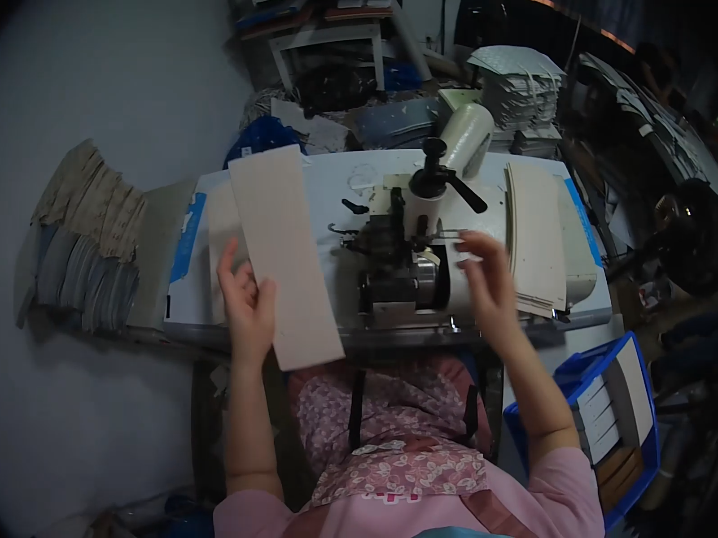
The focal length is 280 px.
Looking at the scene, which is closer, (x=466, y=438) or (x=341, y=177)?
(x=466, y=438)

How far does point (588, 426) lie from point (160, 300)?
3.789 ft

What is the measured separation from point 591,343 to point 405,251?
80.3cm

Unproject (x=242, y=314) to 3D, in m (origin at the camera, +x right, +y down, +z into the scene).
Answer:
(-0.132, 0.052, 0.292)

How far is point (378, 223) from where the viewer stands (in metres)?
0.476

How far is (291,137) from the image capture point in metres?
1.645

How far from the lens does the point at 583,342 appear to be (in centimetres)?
66.2

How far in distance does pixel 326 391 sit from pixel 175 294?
18.10 inches

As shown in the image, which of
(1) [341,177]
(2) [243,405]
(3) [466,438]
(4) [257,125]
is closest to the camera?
(2) [243,405]

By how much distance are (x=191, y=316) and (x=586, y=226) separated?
1090mm

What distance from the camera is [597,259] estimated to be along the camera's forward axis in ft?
1.762

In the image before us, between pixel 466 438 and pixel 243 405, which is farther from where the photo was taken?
pixel 466 438

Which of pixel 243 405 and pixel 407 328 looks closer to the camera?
pixel 243 405

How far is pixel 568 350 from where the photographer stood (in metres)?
0.665

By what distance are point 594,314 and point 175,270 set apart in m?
1.091

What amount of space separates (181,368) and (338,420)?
2.318 ft

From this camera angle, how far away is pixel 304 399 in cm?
61.2

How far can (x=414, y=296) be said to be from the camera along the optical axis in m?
0.443

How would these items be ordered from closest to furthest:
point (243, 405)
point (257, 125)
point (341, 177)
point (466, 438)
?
1. point (243, 405)
2. point (466, 438)
3. point (341, 177)
4. point (257, 125)

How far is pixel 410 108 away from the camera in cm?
149.3

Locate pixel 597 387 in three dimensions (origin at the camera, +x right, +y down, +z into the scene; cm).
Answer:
(60.0, 28.4, 44.5)

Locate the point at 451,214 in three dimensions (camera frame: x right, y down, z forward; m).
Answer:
(0.262, -0.155, 0.741)

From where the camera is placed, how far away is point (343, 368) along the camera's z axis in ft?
2.464
